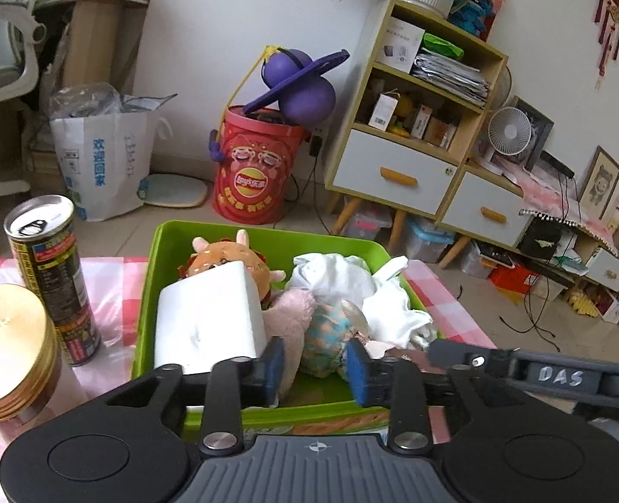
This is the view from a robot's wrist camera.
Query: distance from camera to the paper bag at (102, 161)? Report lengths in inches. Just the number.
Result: 30.0
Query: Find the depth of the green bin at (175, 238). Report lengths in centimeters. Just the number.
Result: 29.4
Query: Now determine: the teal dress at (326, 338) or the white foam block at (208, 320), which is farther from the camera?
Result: teal dress
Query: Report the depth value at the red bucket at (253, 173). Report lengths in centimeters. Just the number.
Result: 94.5
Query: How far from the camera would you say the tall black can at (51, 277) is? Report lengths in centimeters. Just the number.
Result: 15.8
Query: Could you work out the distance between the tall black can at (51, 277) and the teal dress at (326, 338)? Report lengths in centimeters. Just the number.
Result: 20.9
